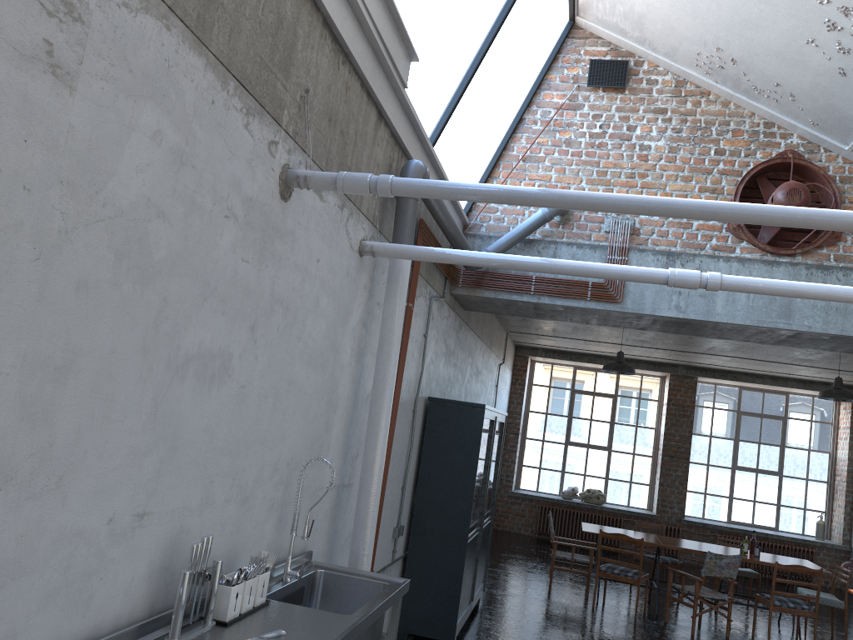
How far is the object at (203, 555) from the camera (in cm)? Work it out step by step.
Edges: (207, 535), (199, 572)
Real span ~ 14.2 cm
Span in pixels = sqrt((207 - 199)**2 + (572 - 535)**2) = 38 px
Focal length ~ 740 px
Distance from the camera = focal length * real span / span in pixels = 740 * 14.2 / 38 = 276.5 cm
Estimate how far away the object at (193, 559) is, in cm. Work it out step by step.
Edges: (196, 543), (191, 572)
Real span ~ 11.0 cm
Span in pixels = sqrt((196 - 191)**2 + (572 - 543)**2) = 29 px
Distance from the camera = focal length * real span / span in pixels = 740 * 11.0 / 29 = 280.7 cm
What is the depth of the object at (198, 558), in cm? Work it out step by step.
Edges: (201, 538), (195, 572)
Real span ~ 13.1 cm
Span in pixels = sqrt((201 - 195)**2 + (572 - 538)**2) = 35 px
Distance from the camera = focal length * real span / span in pixels = 740 * 13.1 / 35 = 277.0 cm
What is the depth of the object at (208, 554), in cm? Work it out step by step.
Edges: (211, 534), (203, 569)
Real span ~ 13.6 cm
Span in pixels = sqrt((211 - 203)**2 + (569 - 534)**2) = 36 px
Distance from the camera = focal length * real span / span in pixels = 740 * 13.6 / 36 = 279.6 cm
